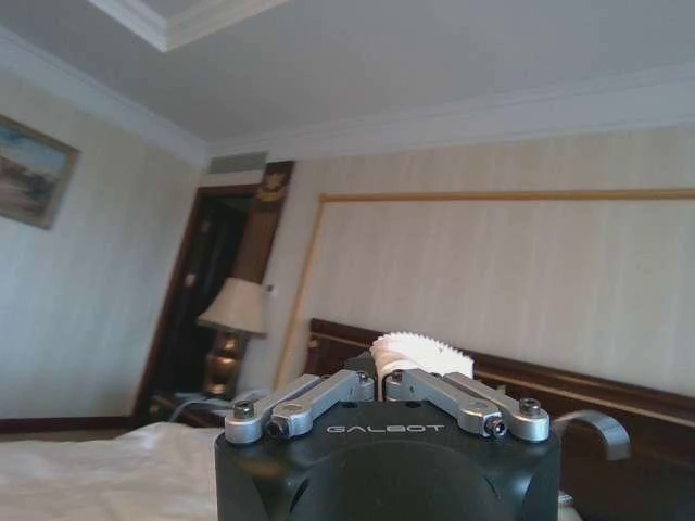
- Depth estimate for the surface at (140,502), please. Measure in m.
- 1.10 meters.
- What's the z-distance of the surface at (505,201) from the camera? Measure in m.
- 2.11 meters.
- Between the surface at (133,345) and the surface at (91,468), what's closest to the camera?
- The surface at (91,468).
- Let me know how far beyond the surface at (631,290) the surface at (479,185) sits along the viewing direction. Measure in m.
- 0.52 meters.
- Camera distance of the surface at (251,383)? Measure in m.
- 2.76 meters.
